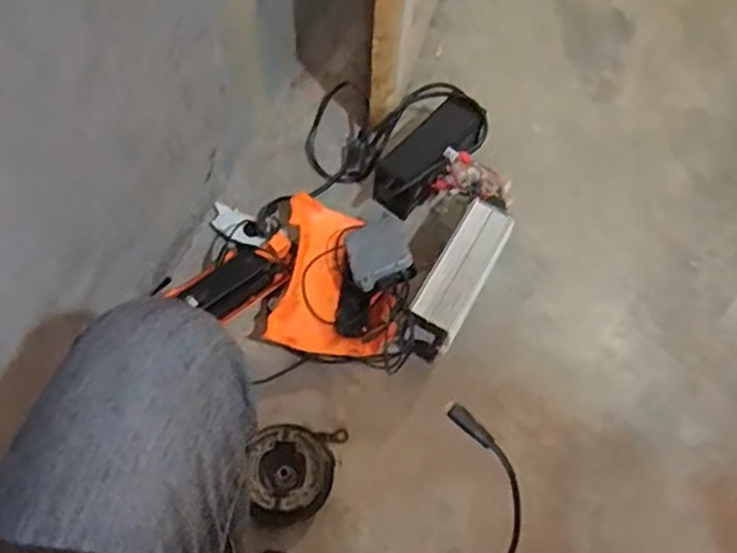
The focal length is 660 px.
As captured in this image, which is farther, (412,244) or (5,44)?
(412,244)

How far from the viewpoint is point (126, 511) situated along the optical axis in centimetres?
34.7

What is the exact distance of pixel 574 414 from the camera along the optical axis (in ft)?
3.072

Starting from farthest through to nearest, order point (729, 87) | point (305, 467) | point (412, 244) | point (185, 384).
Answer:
point (729, 87) > point (412, 244) > point (305, 467) > point (185, 384)

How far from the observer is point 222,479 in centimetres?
39.3

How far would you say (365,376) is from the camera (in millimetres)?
923

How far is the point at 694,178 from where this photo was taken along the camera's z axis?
43.50 inches

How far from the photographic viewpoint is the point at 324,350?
927 millimetres

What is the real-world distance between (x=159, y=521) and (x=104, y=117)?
1.534 ft

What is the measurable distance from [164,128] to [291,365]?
0.360m

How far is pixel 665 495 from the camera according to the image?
0.880 m

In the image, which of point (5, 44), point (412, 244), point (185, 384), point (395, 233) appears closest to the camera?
point (185, 384)

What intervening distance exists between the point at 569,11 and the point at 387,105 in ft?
1.540

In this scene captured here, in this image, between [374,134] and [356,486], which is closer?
[356,486]

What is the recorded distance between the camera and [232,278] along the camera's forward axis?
927mm

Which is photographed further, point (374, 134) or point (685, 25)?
point (685, 25)

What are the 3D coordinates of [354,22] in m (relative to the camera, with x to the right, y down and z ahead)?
(-0.026, -0.461, 1.203)

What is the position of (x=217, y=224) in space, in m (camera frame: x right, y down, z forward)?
(-0.236, -0.082, 1.033)

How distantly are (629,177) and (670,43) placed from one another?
0.347 m

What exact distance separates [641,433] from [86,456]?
0.790 m

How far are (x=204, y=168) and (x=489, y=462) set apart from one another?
58.1 cm

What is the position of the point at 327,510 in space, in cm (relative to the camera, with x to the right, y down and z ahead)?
(-5.2, 30.0, 84.8)

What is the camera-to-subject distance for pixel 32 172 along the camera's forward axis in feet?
2.012
